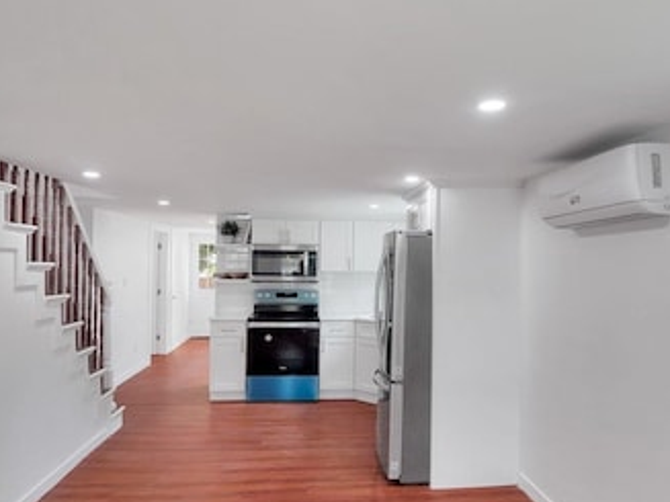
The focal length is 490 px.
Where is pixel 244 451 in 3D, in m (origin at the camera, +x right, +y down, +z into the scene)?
(-0.74, 1.70, 4.00)

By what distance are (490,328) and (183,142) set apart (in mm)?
2312

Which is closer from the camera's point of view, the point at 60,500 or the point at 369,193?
the point at 60,500

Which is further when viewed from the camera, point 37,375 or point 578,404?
point 37,375

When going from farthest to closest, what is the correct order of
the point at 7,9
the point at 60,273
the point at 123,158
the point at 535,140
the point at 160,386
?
the point at 160,386 > the point at 60,273 > the point at 123,158 > the point at 535,140 > the point at 7,9

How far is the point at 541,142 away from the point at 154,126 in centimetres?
175

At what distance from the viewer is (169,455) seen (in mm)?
3901

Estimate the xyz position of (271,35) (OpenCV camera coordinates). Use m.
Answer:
(-0.16, -0.55, 1.34)

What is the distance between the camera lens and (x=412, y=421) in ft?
11.2

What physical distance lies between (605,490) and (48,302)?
3521 millimetres

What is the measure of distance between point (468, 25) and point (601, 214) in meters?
1.39

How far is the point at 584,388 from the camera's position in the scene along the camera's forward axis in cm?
259

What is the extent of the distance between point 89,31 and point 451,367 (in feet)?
9.25

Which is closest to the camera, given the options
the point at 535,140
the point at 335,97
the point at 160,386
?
the point at 335,97

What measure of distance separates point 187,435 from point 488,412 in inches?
107

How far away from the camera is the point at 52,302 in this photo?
3353mm

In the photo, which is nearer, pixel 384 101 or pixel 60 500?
pixel 384 101

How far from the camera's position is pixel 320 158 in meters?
2.78

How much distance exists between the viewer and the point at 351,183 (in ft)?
11.7

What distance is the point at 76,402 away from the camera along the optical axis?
3.71m

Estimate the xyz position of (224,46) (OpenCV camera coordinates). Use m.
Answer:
(-0.29, -0.55, 1.41)

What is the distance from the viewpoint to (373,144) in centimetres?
245

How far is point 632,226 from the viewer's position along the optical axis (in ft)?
7.46
